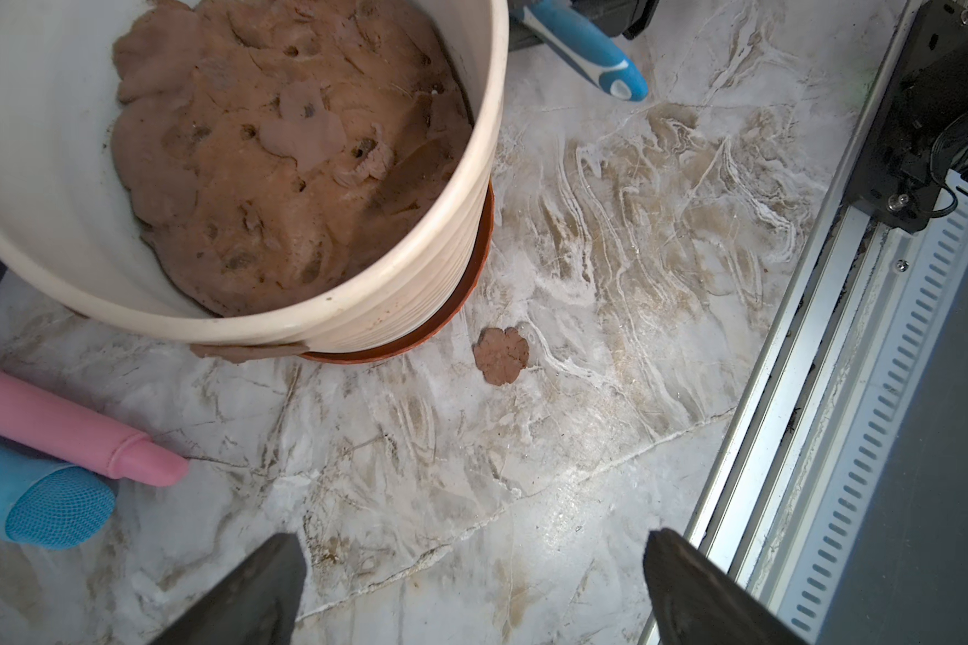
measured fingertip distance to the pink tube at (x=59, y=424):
317 mm.
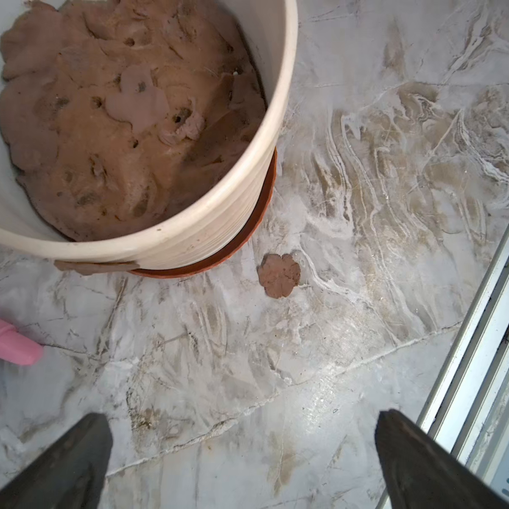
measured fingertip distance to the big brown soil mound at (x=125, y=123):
183 mm.
